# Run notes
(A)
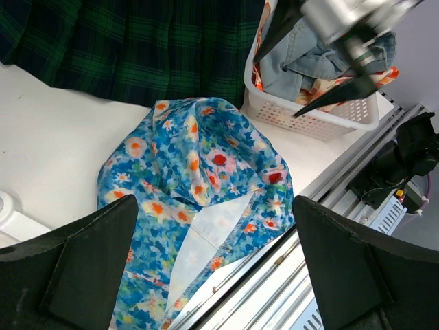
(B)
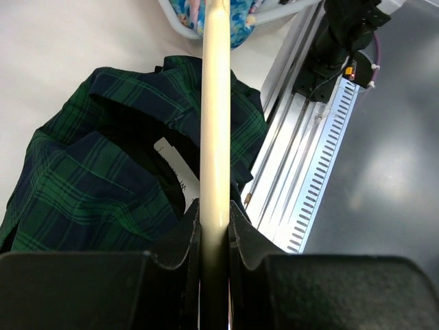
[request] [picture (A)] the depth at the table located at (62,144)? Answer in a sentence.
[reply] Measured from the camera, the table located at (62,144) is 17.1 inches away.
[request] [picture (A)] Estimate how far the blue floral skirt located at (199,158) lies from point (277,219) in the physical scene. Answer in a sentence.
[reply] Measured point to point, point (277,219) and the blue floral skirt located at (199,158) are 6.4 inches apart.
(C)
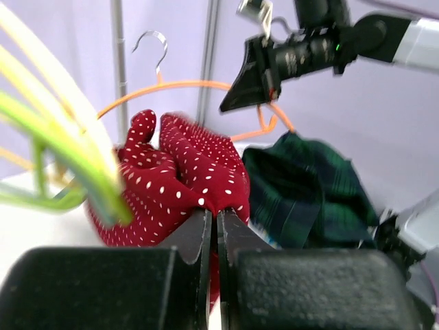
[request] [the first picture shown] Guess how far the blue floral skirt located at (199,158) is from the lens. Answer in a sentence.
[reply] The z-distance from the camera to the blue floral skirt located at (199,158) is 16.2 inches.
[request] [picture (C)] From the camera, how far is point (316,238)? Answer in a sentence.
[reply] Point (316,238) lies at roughly 16.8 inches from the camera.
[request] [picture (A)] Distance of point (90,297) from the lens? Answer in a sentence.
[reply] Relative to the camera, point (90,297) sits at a depth of 3.7 inches.
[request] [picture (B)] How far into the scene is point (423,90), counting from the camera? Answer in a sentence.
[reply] Relative to the camera, point (423,90) sits at a depth of 20.8 inches.
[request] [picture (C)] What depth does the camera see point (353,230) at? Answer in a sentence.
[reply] Looking through the camera, point (353,230) is about 18.1 inches away.
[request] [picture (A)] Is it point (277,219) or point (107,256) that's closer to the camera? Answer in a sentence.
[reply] Of point (277,219) and point (107,256), nearest the camera position is point (107,256).
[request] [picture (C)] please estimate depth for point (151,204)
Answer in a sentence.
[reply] The camera's distance to point (151,204) comes out to 5.2 inches.
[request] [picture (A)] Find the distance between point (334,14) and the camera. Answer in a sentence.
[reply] Point (334,14) is at a depth of 7.7 inches.
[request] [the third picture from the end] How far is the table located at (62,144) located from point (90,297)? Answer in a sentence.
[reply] Measured in 3D, the distance from the table located at (62,144) to point (90,297) is 16.1 inches.
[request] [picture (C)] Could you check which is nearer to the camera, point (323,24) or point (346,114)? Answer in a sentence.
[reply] Comparing point (323,24) with point (346,114), the nearer to the camera is point (323,24).
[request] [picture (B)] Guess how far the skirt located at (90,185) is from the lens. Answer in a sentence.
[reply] From the lens, the skirt located at (90,185) is about 11.1 inches away.
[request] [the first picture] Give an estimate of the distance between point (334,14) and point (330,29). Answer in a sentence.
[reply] Taking depth into account, point (334,14) and point (330,29) are 0.4 inches apart.
